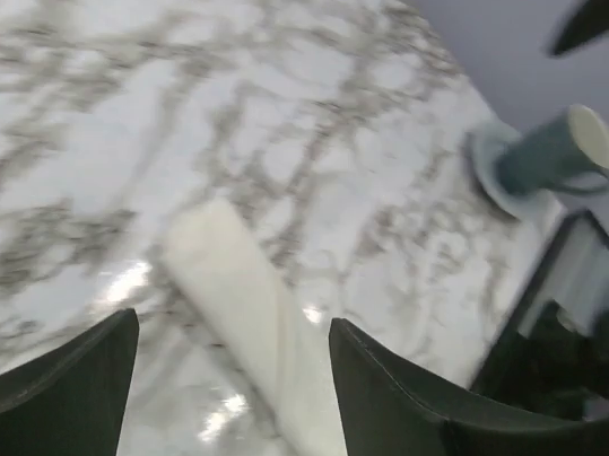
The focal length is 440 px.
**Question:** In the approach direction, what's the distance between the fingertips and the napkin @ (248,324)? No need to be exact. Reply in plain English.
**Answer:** Close to 13 centimeters.

